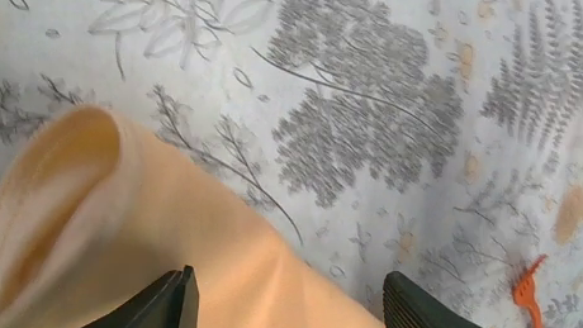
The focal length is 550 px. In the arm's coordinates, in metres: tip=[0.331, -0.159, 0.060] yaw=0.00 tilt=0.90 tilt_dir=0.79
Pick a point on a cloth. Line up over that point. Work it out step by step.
Cloth: pixel (371, 56)
Spot straight below the gripper: (228, 250)
Error right in the image ≈ 0.088 m
Error up in the image ≈ 0.058 m
Image right, in the arm's axes = (cos(yaw), sin(yaw)) = (cos(0.00), sin(0.00)) = (1.000, 0.000)
Image up, in the arm's axes = (-sin(yaw), cos(yaw)) = (0.000, 1.000)
Move = error right · image right + error up · image up = 0.088 · (1.000, 0.000) + 0.058 · (0.000, 1.000) = (0.088, 0.058) m
Goal = tip + move = (0.331, -0.159) + (0.088, 0.058) = (0.419, -0.101) m
Length of the move = √(0.088² + 0.058²) = 0.105 m
Lined up to begin with (within 0.02 m)? 0.105 ≥ 0.02, so no
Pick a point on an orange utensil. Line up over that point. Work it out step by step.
Orange utensil: pixel (525, 288)
Spot straight below the gripper: (228, 250)
Error right in the image ≈ 0.257 m
Error up in the image ≈ -0.097 m
Image right, in the arm's axes = (cos(yaw), sin(yaw)) = (cos(0.00), sin(0.00)) = (1.000, 0.000)
Image up, in the arm's axes = (-sin(yaw), cos(yaw)) = (0.000, 1.000)
Move = error right · image right + error up · image up = 0.257 · (1.000, 0.000) + (-0.097) · (0.000, 1.000) = (0.257, -0.097) m
Goal = tip + move = (0.331, -0.159) + (0.257, -0.097) = (0.588, -0.256) m
Length of the move = √(0.257² + (-0.097)²) = 0.275 m
Lined up to begin with (within 0.02 m)? 0.275 ≥ 0.02, so no
